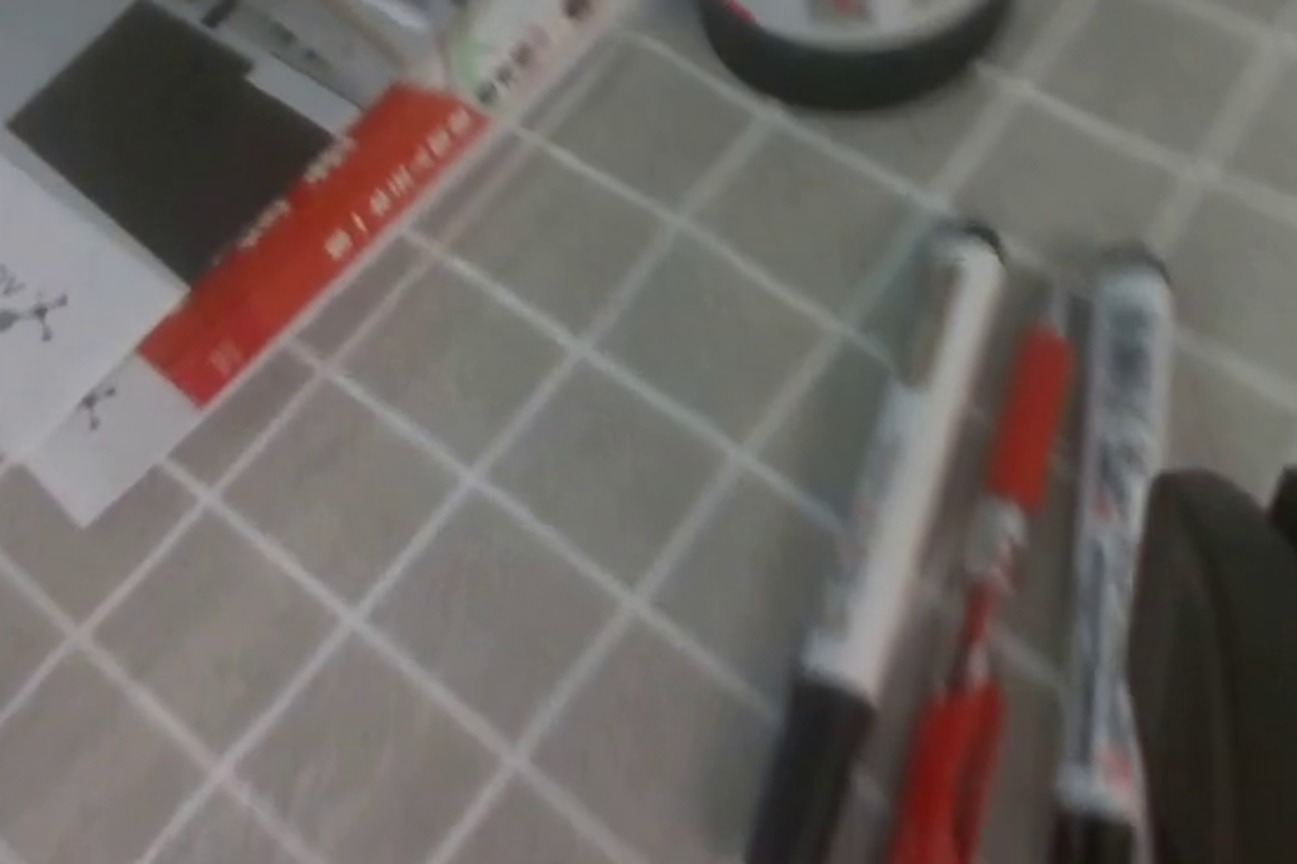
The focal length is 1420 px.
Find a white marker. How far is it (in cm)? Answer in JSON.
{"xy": [919, 429], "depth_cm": 29.9}
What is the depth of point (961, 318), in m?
0.31
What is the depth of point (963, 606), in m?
0.29
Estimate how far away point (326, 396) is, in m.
0.34
